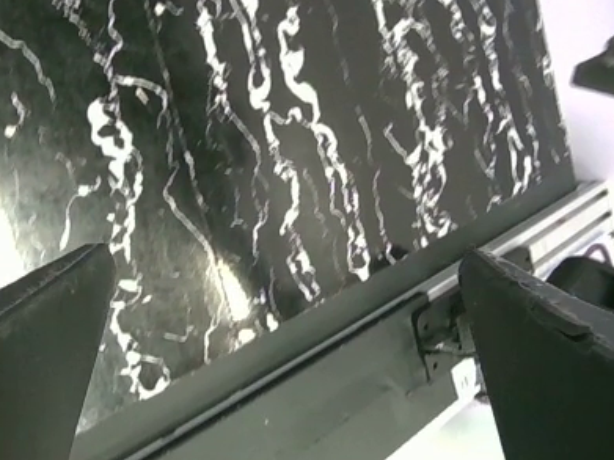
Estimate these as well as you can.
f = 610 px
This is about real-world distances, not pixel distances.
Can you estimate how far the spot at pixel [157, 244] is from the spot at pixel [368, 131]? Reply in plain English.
The distance separating the spot at pixel [368, 131] and the spot at pixel [157, 244] is roughly 22.6cm.
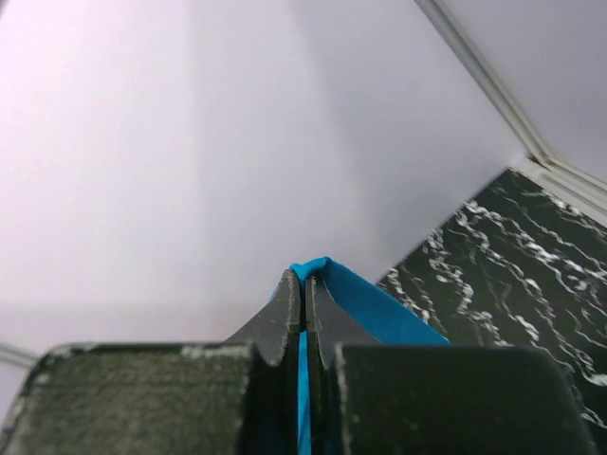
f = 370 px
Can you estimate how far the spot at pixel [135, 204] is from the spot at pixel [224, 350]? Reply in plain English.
The distance separating the spot at pixel [224, 350] and the spot at pixel [135, 204] is roughly 81.6cm.
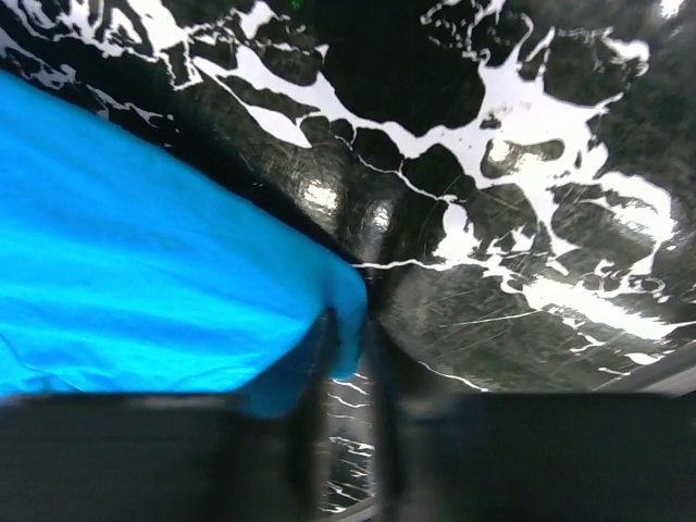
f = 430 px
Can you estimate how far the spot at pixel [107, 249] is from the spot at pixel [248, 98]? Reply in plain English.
The distance separating the spot at pixel [248, 98] and the spot at pixel [107, 249] is roughly 5.8cm.
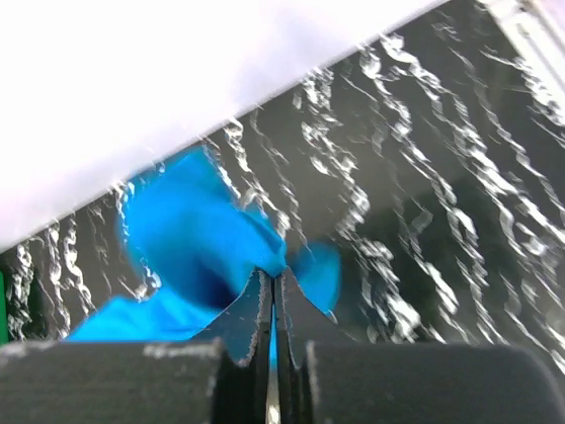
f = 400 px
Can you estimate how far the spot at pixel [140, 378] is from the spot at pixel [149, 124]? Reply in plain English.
The distance separating the spot at pixel [149, 124] and the spot at pixel [140, 378] is roughly 56.7cm.
